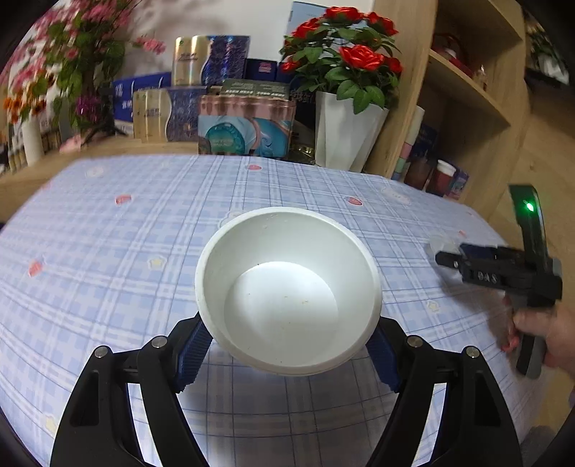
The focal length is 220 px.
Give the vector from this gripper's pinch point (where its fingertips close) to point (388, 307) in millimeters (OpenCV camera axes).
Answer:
(99, 31, 58)

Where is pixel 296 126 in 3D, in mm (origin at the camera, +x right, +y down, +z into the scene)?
(34, -352, 631)

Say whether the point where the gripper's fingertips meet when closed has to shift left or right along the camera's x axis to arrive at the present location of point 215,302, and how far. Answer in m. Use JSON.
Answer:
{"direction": "left", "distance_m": 0.032}

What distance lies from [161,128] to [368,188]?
1.881 feet

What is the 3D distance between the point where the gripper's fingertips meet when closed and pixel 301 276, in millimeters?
16

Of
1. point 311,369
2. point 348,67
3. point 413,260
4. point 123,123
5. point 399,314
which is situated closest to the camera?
point 311,369

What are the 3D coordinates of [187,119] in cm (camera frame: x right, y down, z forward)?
(-27.1, -32.6, 49.9)

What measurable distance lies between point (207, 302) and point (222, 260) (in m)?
0.030

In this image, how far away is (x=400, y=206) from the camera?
0.379m

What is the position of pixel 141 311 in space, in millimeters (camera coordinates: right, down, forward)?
(-113, 57, 140)

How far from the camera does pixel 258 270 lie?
0.133 metres

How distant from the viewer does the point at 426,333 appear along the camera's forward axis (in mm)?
167

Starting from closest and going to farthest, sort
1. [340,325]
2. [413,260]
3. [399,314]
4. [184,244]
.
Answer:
[340,325] < [399,314] < [184,244] < [413,260]

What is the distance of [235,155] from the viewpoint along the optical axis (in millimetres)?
430

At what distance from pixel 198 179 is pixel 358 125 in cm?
33.7

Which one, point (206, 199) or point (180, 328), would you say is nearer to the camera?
point (180, 328)

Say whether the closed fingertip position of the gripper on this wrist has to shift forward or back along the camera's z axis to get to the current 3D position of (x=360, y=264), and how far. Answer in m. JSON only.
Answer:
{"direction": "back", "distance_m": 0.021}

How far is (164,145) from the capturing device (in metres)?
0.511

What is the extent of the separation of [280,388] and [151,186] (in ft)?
1.009

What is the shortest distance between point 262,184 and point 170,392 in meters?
0.312

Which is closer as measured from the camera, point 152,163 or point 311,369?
point 311,369

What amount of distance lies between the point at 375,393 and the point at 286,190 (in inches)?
11.32

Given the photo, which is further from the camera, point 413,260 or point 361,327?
point 413,260

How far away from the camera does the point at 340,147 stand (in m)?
0.454

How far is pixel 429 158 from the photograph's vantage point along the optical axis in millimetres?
700

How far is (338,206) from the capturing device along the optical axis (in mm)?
323

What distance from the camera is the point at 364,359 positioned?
0.145m
